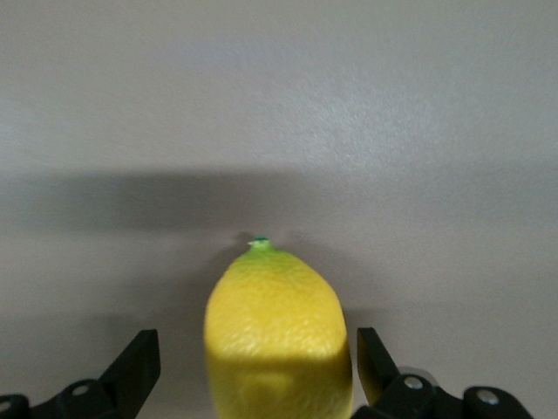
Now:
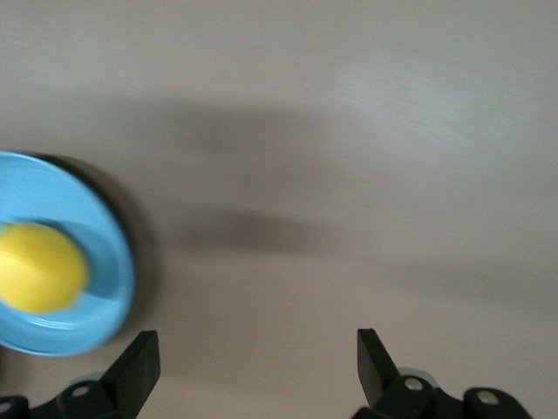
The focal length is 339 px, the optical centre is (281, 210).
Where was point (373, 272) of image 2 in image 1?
[146, 230]
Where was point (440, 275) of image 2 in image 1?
[258, 212]
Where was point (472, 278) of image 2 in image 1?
[312, 206]
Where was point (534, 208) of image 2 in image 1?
[372, 63]
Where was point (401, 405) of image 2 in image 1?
on the gripper
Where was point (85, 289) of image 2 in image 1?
out of view
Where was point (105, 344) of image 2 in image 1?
out of view
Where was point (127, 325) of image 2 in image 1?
out of view
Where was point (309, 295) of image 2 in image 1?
[49, 295]
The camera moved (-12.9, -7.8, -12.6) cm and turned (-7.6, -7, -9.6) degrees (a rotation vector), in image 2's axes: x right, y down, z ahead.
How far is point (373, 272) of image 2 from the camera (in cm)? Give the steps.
Match in image 1: (146, 230)
Lens distortion: small
Without the rotation = (146, 230) rotated by (7.6, 7, 9.6) degrees = (194, 167)
Shift in x = 194 - 373 = -179 px
Pixels from centre = 194 - 281 = -87 px
Depth = (focal length · move right - pixels from centre · move ahead) / shift = (339 · (-12.9) - (-87) · (-12.6)) / (-179) = (-4373.1 - 1096.2) / (-179) = -5469.3 / (-179) = 30.6 cm
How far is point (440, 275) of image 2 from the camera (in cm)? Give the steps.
Match in image 1: (258, 212)
Lens distortion: small
Without the rotation = (258, 212) rotated by (7.6, 7, 9.6) degrees = (303, 167)
Shift in x = 303 - 440 = -137 px
Pixels from centre = 303 - 281 = 22 px
Depth = (focal length · move right - pixels from centre · move ahead) / shift = (339 · (-12.9) - 22 · (-12.6)) / (-137) = (-4373.1 - (-277.2)) / (-137) = -4095.9 / (-137) = 29.9 cm
